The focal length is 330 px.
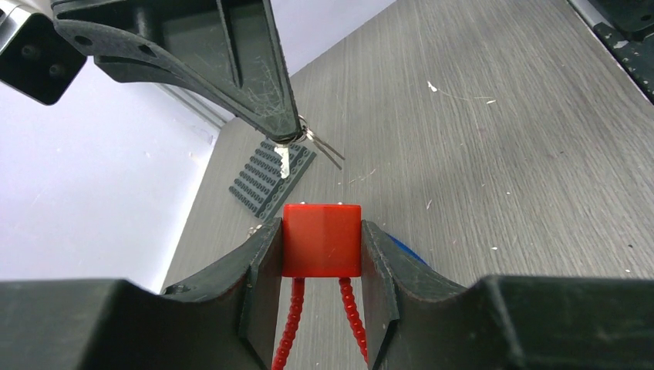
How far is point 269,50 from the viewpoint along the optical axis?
0.540 ft

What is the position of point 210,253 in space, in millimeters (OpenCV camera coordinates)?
(-194, 114, 556)

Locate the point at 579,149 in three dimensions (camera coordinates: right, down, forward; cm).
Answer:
(19.5, -2.8, 25.5)

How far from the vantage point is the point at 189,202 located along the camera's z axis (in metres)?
0.737

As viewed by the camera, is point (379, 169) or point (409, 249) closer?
point (409, 249)

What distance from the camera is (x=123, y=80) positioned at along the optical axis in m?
0.192

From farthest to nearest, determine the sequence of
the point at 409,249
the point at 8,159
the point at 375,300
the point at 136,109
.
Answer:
the point at 136,109
the point at 8,159
the point at 409,249
the point at 375,300

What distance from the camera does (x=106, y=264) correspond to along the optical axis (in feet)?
1.922

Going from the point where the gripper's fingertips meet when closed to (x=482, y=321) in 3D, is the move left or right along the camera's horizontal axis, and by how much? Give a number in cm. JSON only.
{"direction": "right", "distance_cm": 2.2}

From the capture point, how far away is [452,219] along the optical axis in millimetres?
296

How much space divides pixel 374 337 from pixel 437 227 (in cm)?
21.6

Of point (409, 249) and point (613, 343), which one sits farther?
point (409, 249)

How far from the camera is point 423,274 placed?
85 millimetres

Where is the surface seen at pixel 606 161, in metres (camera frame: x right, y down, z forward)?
(0.202, -0.018, 0.238)

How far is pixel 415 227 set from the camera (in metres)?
0.317

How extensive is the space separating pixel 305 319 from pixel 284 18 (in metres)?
0.575

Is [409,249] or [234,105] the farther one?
[409,249]

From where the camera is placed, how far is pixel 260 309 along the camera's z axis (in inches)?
3.74

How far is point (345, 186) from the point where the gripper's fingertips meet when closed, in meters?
0.270

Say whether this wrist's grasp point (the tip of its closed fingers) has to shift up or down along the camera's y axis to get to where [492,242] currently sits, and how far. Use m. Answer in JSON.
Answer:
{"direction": "down", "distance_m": 0.026}

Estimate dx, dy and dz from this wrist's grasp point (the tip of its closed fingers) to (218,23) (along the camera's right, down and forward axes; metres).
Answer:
(-0.051, -0.100, 0.017)

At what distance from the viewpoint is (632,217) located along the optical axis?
0.695ft

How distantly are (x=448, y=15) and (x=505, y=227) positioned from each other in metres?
0.343

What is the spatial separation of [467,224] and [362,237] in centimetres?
18.7

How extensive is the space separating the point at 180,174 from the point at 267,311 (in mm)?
736

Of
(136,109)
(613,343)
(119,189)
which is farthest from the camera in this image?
(136,109)

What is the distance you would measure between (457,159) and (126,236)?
606mm
